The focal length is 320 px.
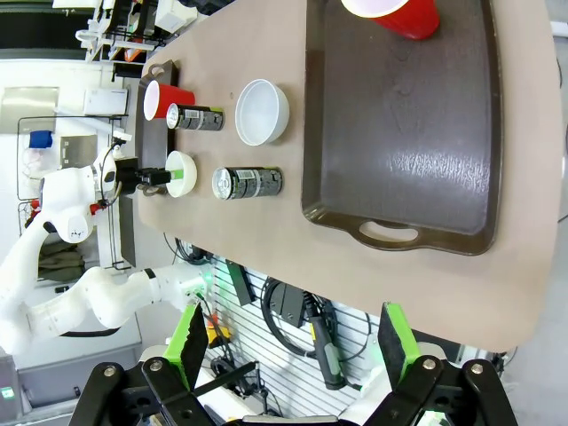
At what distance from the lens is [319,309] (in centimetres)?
70.2

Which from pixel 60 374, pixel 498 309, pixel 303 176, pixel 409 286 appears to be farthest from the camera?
pixel 60 374

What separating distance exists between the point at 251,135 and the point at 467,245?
40.0 centimetres

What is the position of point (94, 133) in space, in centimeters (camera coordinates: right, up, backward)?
(-255.7, 115.9, -371.5)

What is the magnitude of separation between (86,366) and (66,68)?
405.8 cm

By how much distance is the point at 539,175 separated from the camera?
0.900ft

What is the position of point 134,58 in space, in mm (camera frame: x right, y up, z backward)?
(-1635, 1759, -2943)

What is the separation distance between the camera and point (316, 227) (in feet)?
1.696

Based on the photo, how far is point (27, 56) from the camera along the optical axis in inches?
112.81

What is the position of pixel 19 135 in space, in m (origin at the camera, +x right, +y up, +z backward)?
(-3.390, 1.077, -3.008)

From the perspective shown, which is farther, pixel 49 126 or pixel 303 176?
pixel 49 126

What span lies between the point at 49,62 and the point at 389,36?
4.653m

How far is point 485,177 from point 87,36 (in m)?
3.470

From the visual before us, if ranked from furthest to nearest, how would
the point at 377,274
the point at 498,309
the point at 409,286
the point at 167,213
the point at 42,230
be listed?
the point at 167,213, the point at 42,230, the point at 377,274, the point at 409,286, the point at 498,309

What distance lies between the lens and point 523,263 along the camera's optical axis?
11.70 inches

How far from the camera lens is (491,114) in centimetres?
30.3

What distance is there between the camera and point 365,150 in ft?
1.420

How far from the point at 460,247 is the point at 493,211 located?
58mm

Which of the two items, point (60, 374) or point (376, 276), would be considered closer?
point (376, 276)

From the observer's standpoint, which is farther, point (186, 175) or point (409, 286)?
point (186, 175)

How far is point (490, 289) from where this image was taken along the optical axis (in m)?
0.328

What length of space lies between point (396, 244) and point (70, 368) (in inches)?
185.77

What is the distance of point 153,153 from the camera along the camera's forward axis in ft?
3.116
